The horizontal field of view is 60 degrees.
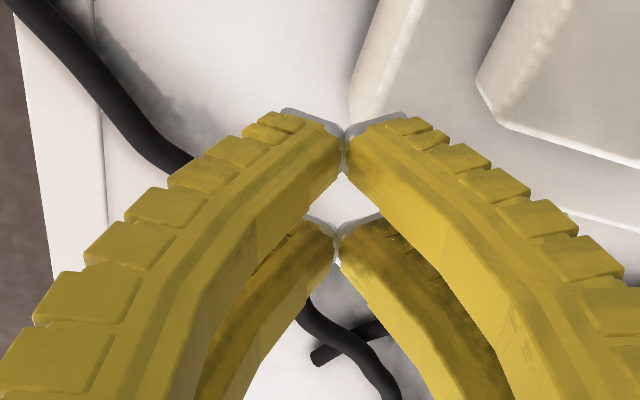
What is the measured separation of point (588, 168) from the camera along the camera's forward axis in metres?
0.18

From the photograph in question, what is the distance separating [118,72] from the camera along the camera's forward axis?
8.72 inches

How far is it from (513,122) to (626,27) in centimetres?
3.2

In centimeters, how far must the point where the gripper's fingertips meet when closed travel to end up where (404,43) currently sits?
4.9

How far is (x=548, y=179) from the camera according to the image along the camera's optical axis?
0.612 ft

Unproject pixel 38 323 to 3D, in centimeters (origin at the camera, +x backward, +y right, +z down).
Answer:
(-7.8, -4.0, 1.8)

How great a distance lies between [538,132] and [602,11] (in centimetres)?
3.2

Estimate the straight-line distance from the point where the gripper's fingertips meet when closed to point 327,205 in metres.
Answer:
0.11

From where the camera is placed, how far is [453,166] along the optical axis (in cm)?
11.5

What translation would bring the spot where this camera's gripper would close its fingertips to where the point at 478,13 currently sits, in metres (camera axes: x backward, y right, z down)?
(-0.008, 0.039, -0.050)

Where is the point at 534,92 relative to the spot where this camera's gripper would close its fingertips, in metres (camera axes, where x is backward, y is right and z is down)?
(0.011, 0.048, -0.024)

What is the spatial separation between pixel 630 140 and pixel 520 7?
0.148ft

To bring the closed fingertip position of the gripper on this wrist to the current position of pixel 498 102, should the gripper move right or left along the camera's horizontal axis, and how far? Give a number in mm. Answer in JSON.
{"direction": "right", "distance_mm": 41}

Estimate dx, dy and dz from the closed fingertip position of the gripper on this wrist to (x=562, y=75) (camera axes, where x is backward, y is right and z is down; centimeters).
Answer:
(1.3, 5.4, -2.8)

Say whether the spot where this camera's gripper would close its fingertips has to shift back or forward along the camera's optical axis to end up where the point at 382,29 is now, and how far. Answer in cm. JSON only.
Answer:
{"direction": "forward", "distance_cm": 3.8}

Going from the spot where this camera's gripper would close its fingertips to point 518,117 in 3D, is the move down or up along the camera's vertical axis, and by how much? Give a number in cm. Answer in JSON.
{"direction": "up", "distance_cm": 1.9}

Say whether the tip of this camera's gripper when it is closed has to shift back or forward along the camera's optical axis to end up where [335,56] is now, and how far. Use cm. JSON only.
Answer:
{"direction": "forward", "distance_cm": 7.1}

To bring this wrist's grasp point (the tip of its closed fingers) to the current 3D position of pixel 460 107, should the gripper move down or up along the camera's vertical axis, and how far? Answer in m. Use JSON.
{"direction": "up", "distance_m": 0.027}

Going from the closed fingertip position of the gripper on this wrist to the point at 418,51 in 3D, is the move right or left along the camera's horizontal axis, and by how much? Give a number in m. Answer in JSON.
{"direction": "right", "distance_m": 0.024}

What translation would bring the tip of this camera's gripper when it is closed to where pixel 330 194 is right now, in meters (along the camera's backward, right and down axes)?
(-0.110, 0.000, 0.000)
